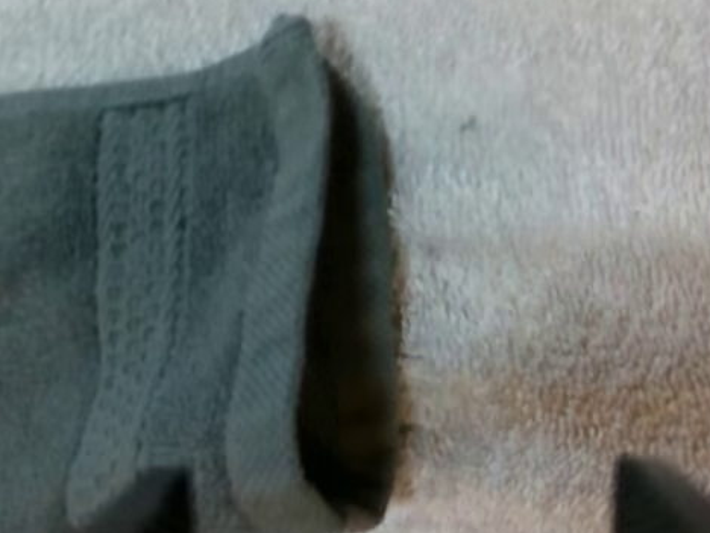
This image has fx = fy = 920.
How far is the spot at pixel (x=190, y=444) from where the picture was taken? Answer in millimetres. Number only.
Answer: 254
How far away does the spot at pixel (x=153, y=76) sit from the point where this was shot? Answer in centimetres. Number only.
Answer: 27.9
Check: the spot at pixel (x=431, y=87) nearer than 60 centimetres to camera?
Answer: Yes
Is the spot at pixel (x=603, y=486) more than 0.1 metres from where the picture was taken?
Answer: Yes
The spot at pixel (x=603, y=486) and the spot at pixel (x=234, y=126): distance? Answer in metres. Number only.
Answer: 0.139
